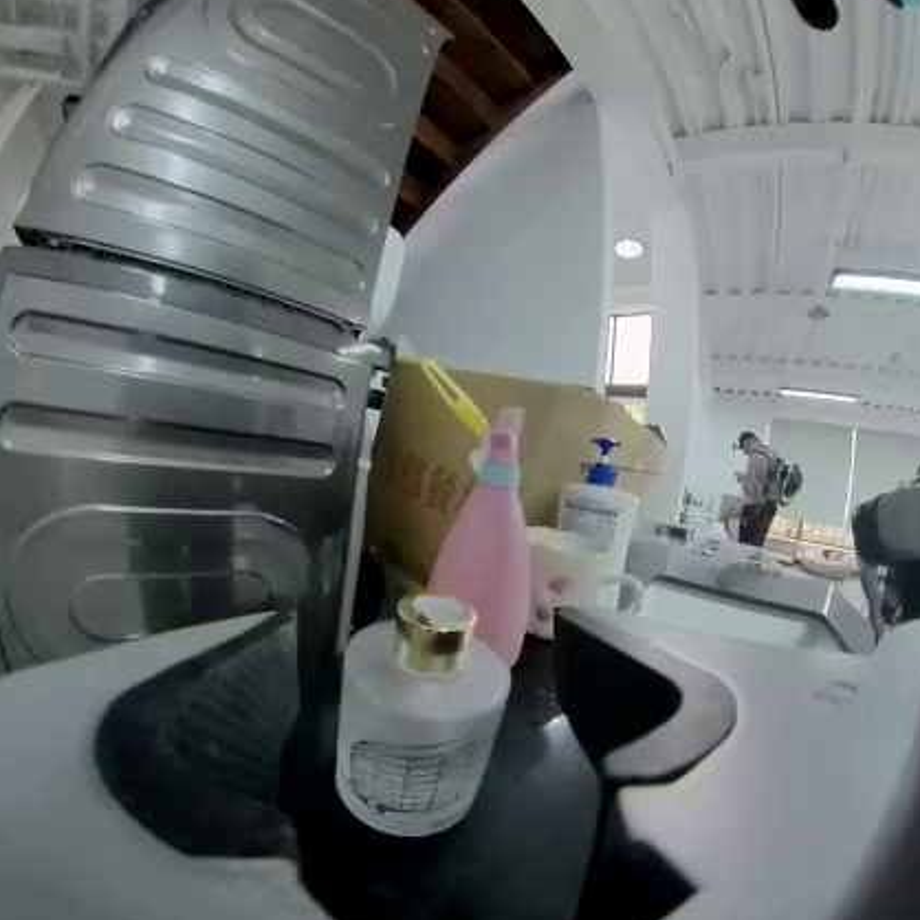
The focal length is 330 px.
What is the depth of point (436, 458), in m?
0.659
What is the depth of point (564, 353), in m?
1.127
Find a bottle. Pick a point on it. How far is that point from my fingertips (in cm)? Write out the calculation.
Where the fingertips would meet: pixel (460, 606), depth ≈ 11.0 cm
Bottle: pixel (485, 557), depth ≈ 23.0 cm
Forward = object depth − fingertip depth = 23.0 − 11.0 = 12.0 cm
Right of the fingertips ≈ 2.6 cm
Down from the fingertips ≈ 2.1 cm
Total distance = √(forward² + right² + down²) = √(12.0² + 2.6² + 2.1²) = 12.5 cm
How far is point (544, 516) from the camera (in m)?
0.518
